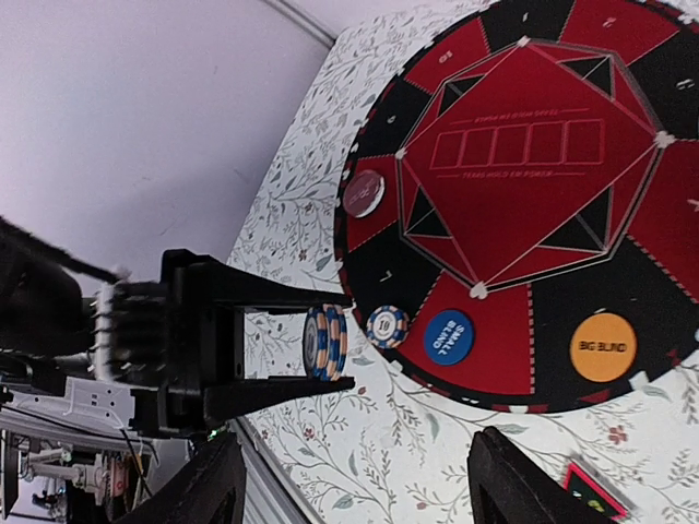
sideways offset the blue disc at (450,333) vs gripper
Use inches. Just the number. Positive means right. Answer: +3.3
Along the gripper's forward direction, how far do the fingertips have left to the blue disc at (450,333), in inches? Just the number. Answer: 7.5
please estimate depth for the red disc at (365,190)
Use inches. Just the number. Answer: 17.5
The red disc at (365,190): left or right of the hand? Answer: right
